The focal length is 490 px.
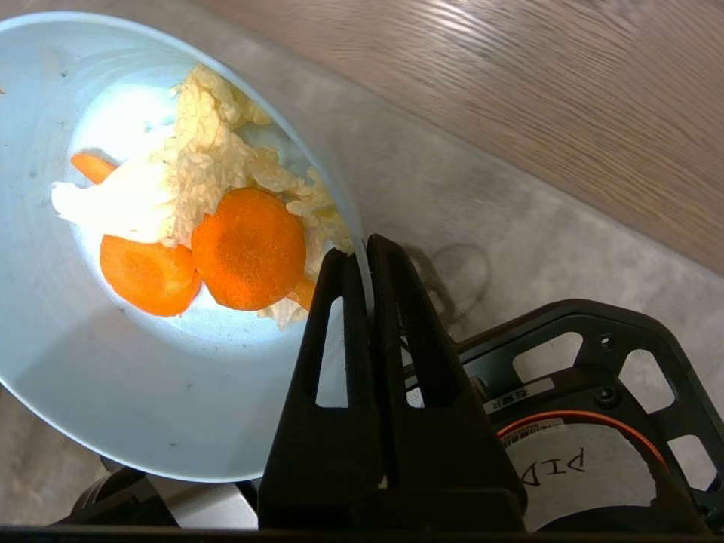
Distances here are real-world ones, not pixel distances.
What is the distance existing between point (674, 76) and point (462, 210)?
325 mm

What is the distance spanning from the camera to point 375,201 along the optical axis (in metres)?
0.772

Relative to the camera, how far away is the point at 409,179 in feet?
2.470

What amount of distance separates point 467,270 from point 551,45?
0.341 metres

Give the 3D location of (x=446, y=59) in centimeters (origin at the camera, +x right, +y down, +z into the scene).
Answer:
(11.6, -29.7, 68.8)

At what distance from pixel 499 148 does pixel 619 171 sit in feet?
0.578

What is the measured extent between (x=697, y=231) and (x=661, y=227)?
0.163 feet

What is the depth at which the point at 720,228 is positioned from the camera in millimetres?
740

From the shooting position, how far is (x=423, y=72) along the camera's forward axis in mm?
696

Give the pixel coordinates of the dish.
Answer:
(29, 324)

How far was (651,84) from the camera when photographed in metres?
0.684

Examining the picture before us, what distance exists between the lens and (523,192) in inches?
29.47

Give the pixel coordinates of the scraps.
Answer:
(203,219)

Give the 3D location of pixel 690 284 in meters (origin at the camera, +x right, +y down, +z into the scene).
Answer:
(0.507, 0.021, 0.785)

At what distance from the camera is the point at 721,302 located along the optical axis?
790 millimetres

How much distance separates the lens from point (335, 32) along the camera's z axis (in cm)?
67.6
